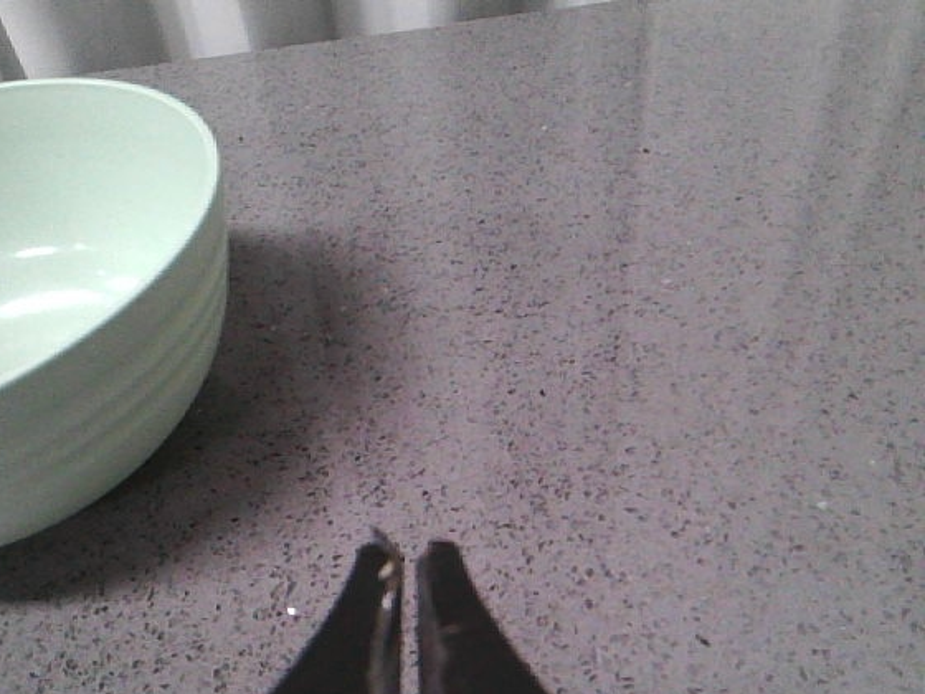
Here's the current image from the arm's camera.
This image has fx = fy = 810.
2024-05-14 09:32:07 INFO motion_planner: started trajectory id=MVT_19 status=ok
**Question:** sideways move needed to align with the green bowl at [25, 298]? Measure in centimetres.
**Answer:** 15.5 centimetres left, more or less.

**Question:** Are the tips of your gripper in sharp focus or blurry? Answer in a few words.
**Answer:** They are blurry

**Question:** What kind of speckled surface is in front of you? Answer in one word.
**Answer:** countertop

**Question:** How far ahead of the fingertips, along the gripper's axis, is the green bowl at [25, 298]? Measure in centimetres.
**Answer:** 23.4 centimetres ahead.

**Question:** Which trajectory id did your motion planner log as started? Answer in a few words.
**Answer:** MVT_19

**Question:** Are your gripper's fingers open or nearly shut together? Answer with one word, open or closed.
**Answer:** closed

